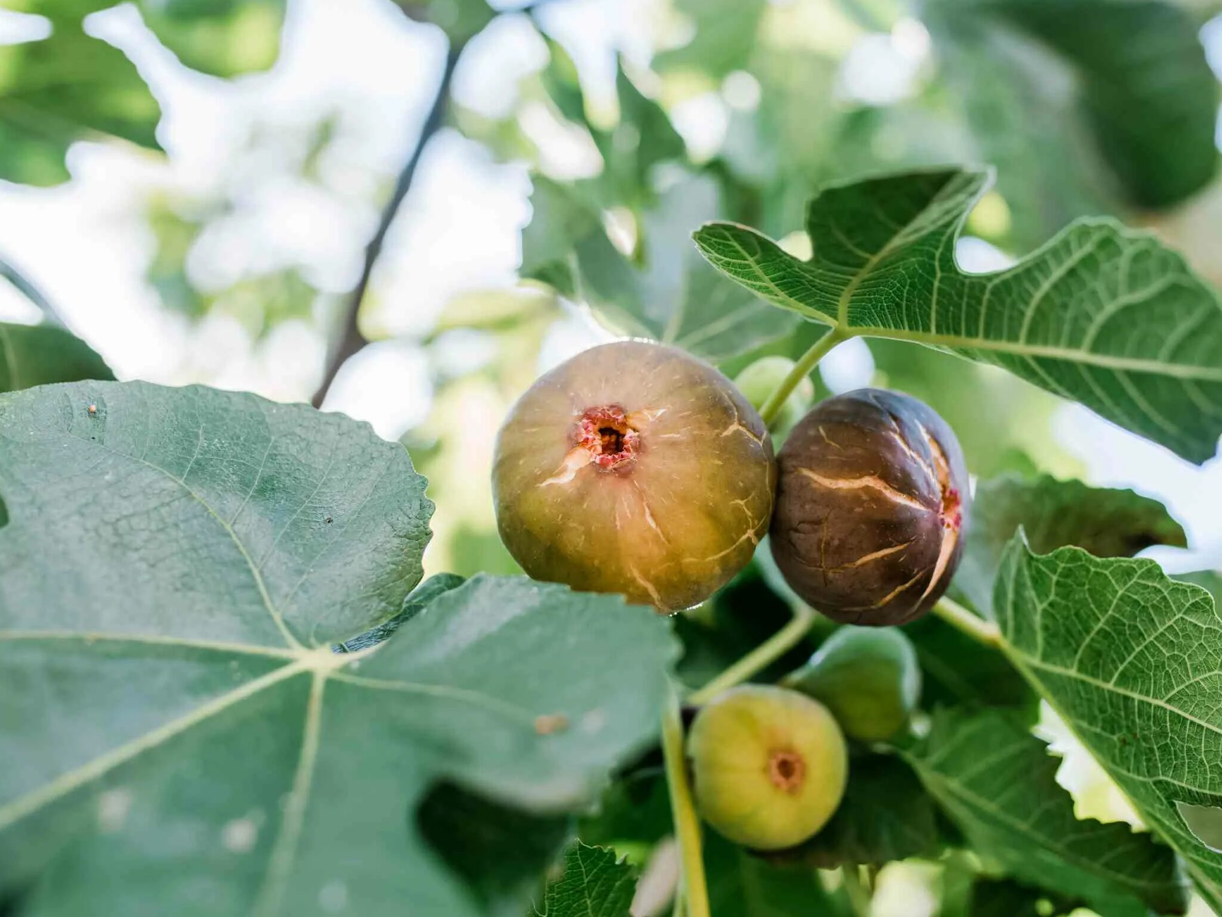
Pixel 593,625 from the green leaf underside at 1018,313, distance?

Around 105 millimetres.

Does the green leaf underside at 1018,313 appear closer to the camera than pixel 553,712 in this picture? Write 1 for yes and 0 for no.

0

Compare the depth of pixel 593,625 and the ripe green fig at 633,477. Which is farther?

The ripe green fig at 633,477.

